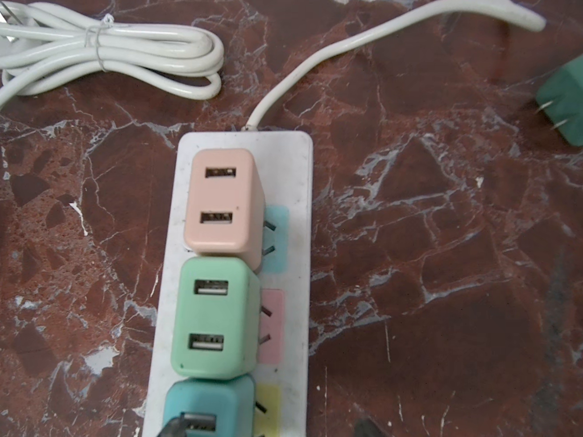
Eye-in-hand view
(1) If a background remover erased everything farther away than the nearer of the long white power strip at (x=296, y=277) and the teal plug at (x=210, y=401), would the long white power strip at (x=296, y=277) be erased?
Solution: yes
(2) If the teal plug at (x=210, y=401) were put where the long white power strip at (x=296, y=277) is and the long white power strip at (x=296, y=277) where the teal plug at (x=210, y=401) is, would the long white power strip at (x=296, y=277) be moving away from the camera?
Solution: no
